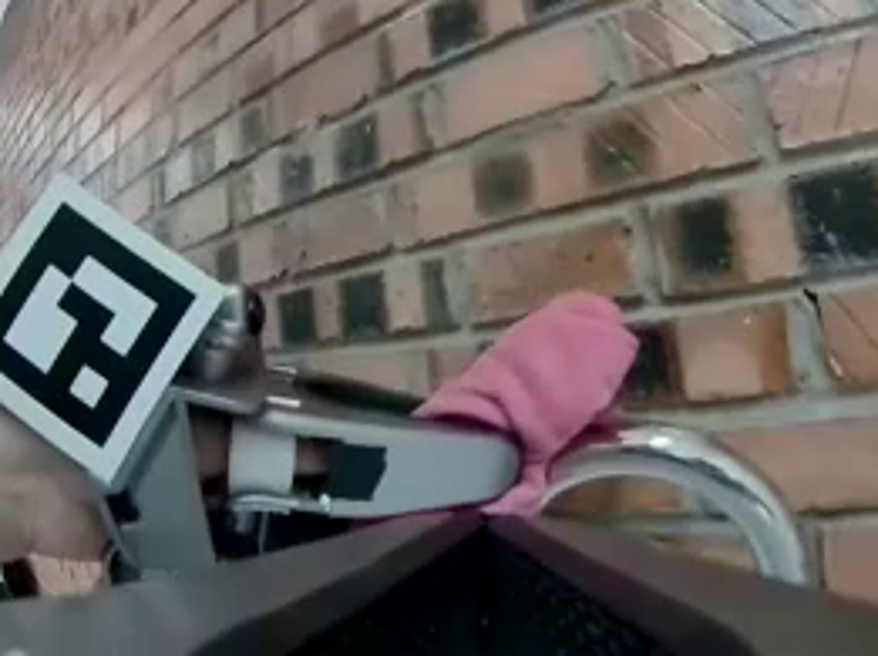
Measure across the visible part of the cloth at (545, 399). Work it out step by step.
True size: about 5.1 cm
Edges: (497, 342), (579, 439)
Size in pixels = sqrt((579 - 497)^2 + (439 - 342)^2) = 127 px
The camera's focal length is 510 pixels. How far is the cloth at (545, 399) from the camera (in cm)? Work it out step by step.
Distance from the camera = focal length * true size / size in pixels = 510 * 5.1 / 127 = 20.5 cm
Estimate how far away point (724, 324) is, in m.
0.249
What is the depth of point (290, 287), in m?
0.418
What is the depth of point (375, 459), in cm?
15.9
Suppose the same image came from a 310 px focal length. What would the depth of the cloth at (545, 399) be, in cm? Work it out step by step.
Distance from the camera = focal length * true size / size in pixels = 310 * 5.1 / 127 = 12.4 cm
